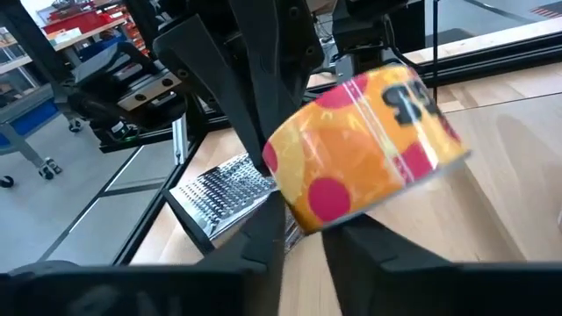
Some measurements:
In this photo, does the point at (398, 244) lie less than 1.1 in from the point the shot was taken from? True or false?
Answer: False.
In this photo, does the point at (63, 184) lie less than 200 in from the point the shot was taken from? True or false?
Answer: True.
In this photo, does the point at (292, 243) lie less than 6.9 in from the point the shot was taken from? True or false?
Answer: False.
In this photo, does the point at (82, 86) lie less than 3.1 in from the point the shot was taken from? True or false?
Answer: False.
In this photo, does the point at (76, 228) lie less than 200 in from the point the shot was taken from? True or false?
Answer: True.
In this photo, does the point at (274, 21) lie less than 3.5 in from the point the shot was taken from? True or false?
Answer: False.
